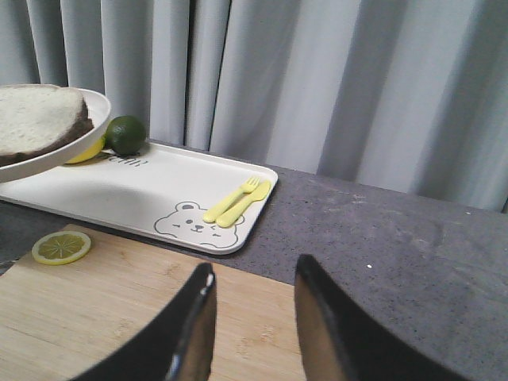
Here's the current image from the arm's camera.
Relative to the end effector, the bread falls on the left.
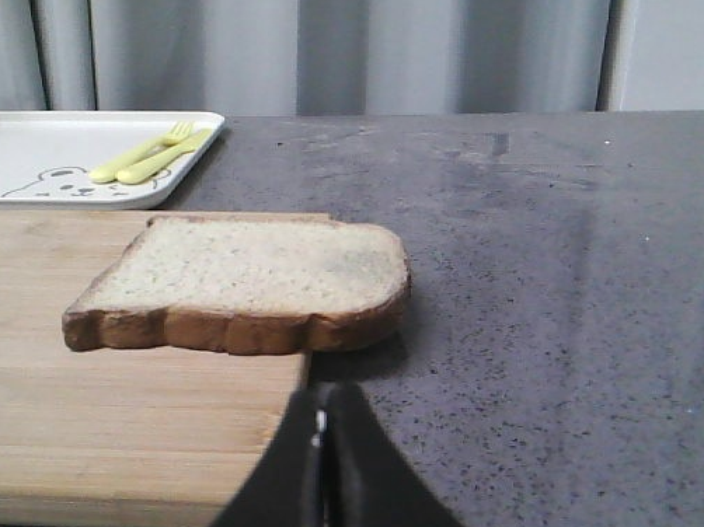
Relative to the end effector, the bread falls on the left.
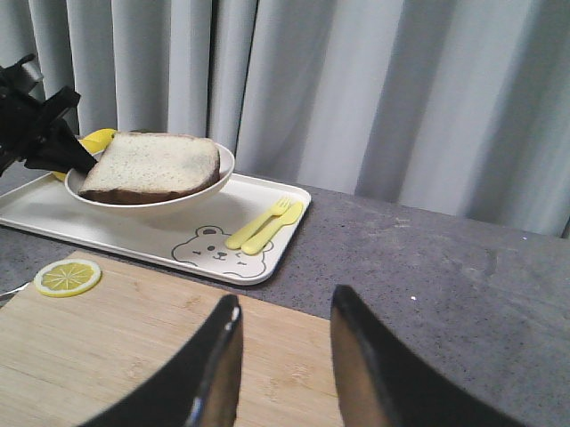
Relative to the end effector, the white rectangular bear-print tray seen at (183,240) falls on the left.
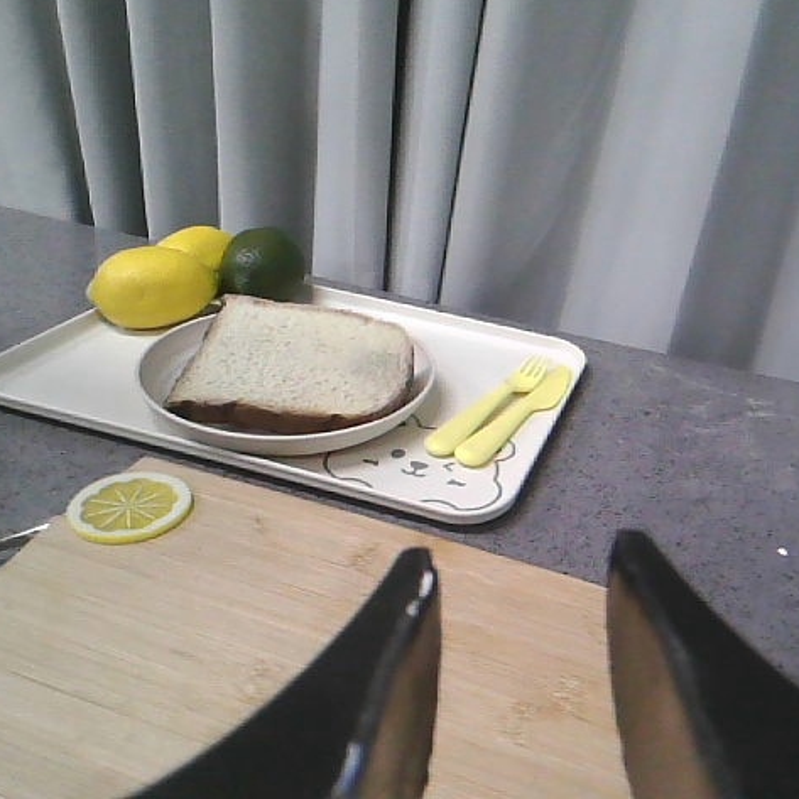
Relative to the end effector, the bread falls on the left.
